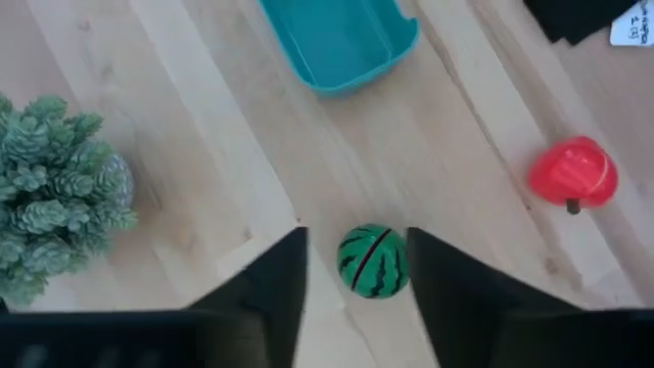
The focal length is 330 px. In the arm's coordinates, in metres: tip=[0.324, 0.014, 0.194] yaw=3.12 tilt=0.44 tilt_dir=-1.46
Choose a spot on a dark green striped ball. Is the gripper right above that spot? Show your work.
Dark green striped ball: pixel (373, 267)
Where the gripper would land: (356, 227)
Gap right in the picture ≈ 0.013 m
Gap up in the picture ≈ -0.028 m
Picture right, in the arm's axes = (cos(yaw), sin(yaw)) = (cos(3.12), sin(3.12)) = (-1.000, 0.022)
Picture up, in the arm's axes = (-sin(yaw), cos(yaw)) = (-0.022, -1.000)
Move = gap right · picture right + gap up · picture up = 0.013 · (-1.000, 0.022) + (-0.028) · (-0.022, -1.000) = (-0.012, 0.028) m
New position = tip + move = (0.324, 0.014) + (-0.012, 0.028) = (0.312, 0.042) m
Length of the move = √((-0.012)² + 0.028²) = 0.030 m
Lined up (within 0.02 m)? 0.030 ≥ 0.02, so no
